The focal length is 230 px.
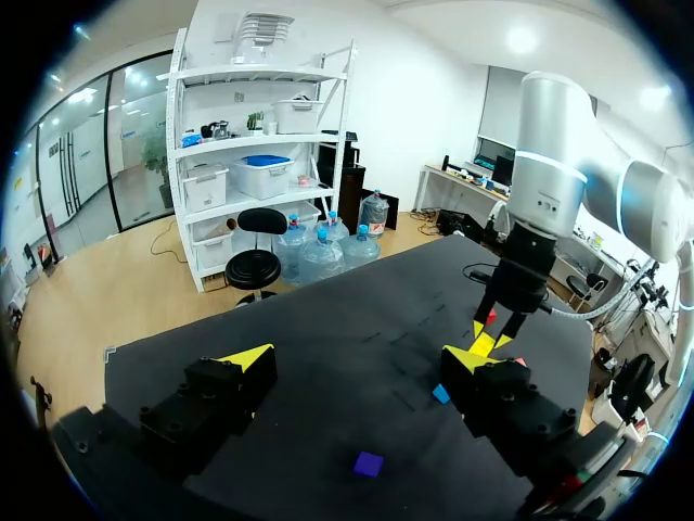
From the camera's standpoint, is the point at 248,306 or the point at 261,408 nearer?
the point at 261,408

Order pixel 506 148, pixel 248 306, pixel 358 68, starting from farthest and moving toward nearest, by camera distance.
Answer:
1. pixel 506 148
2. pixel 358 68
3. pixel 248 306

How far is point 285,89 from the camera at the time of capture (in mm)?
1303

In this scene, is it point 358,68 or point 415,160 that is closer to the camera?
point 358,68

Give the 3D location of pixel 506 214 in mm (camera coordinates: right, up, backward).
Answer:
(190, 65, -239)

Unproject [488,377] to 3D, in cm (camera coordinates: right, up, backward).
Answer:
(4.8, -4.0, -6.6)

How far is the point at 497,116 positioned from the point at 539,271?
10.445ft

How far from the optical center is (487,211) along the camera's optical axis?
2.546 meters

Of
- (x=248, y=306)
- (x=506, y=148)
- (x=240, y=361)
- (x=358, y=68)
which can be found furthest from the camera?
(x=506, y=148)

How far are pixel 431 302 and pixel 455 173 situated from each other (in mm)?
2381

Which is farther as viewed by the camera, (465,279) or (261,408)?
(465,279)

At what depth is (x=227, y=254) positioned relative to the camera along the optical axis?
4.488 feet

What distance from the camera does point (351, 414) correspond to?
27.9cm

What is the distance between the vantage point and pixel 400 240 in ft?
7.414

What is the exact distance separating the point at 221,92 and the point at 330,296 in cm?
169.3

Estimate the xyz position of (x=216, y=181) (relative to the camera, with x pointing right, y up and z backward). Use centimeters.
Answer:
(-82.0, 48.7, -108.4)

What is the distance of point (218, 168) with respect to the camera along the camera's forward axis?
1.100 metres

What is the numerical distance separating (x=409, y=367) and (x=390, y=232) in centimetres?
207.6

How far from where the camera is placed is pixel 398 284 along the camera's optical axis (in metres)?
0.543

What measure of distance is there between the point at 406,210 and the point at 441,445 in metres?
2.803

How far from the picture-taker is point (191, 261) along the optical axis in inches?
47.67

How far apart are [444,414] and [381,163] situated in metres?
2.328

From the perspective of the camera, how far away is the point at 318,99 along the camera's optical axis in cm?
147.7
